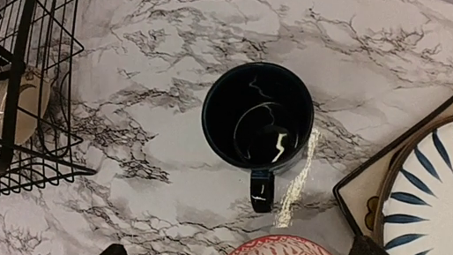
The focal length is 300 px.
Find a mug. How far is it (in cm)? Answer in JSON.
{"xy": [256, 113], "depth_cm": 31.9}
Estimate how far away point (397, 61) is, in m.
0.31
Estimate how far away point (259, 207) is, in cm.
22.6
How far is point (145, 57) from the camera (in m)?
0.38
